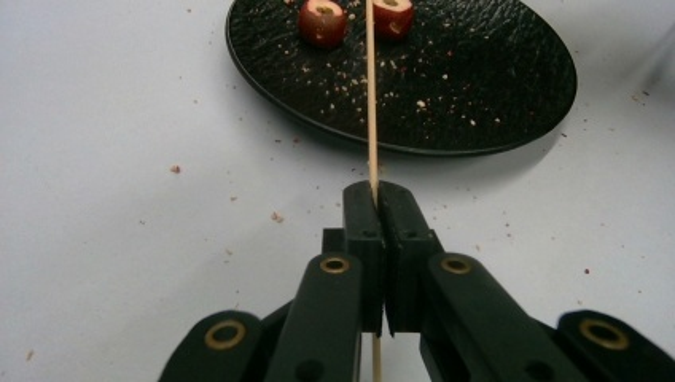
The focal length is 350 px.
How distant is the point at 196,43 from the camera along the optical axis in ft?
0.718

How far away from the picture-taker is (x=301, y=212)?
15.4 centimetres

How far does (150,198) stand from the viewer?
0.151 metres

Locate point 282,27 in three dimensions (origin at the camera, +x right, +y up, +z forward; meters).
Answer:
(-0.034, 0.101, 0.213)

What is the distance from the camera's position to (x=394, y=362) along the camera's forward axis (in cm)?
11.8

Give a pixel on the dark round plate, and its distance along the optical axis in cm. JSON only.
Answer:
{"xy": [478, 88], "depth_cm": 20.2}

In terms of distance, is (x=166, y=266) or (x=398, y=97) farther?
(x=398, y=97)

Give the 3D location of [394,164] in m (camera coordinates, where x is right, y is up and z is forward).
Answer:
(0.028, 0.013, 0.175)

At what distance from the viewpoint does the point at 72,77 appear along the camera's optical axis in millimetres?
191

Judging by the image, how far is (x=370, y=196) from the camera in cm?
9.8

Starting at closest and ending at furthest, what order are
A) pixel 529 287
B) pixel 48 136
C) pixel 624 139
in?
pixel 529 287 → pixel 48 136 → pixel 624 139

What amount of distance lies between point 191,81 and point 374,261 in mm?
170

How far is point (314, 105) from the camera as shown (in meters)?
0.167

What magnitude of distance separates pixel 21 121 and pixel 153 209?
9.0 cm

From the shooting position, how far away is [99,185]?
0.499 ft

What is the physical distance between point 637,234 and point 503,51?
0.435 feet

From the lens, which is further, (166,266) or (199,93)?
(199,93)
